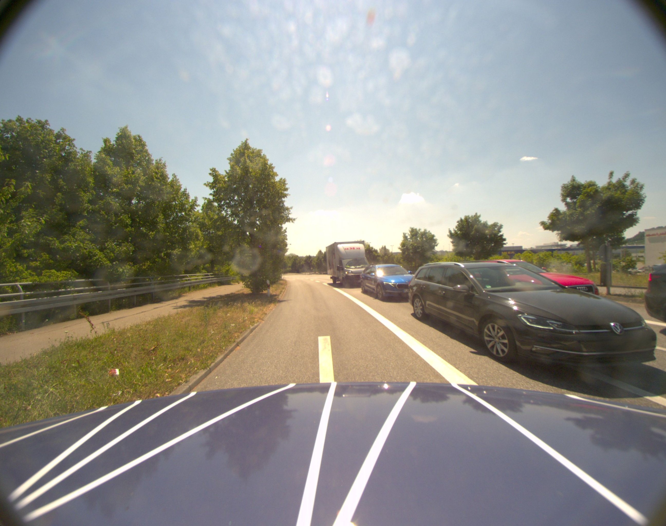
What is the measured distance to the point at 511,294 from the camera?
456cm

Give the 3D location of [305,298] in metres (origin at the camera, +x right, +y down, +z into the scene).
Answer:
(-1.54, 1.73, 12.28)

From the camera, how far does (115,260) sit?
8.80 m

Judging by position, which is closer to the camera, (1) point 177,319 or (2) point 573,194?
(1) point 177,319

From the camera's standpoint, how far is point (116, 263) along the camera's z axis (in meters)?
8.82

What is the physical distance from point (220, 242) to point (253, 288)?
2960 millimetres

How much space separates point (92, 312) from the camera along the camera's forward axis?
8.58m

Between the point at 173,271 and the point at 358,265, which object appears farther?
the point at 358,265

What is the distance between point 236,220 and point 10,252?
6.88m

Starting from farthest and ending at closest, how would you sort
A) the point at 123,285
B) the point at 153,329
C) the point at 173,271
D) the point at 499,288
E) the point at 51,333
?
the point at 173,271 > the point at 123,285 > the point at 51,333 > the point at 153,329 > the point at 499,288

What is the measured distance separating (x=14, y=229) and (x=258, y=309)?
7353mm

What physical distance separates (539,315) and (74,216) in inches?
545

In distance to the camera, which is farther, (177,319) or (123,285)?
(123,285)

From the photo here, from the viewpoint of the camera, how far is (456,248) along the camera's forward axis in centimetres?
3549

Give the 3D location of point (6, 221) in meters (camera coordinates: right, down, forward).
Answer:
(-8.34, -1.13, 5.96)

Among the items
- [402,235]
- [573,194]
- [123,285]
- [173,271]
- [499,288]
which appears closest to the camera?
[499,288]

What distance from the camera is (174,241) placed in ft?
40.7

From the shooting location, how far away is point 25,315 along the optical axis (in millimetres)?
5945

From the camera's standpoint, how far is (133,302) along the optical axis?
9.87 m

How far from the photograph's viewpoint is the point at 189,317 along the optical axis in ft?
23.9

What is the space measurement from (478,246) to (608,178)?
1467cm

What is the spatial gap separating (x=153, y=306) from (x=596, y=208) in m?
29.6

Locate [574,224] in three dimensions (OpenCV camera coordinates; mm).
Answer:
(19429, -3361, 18911)
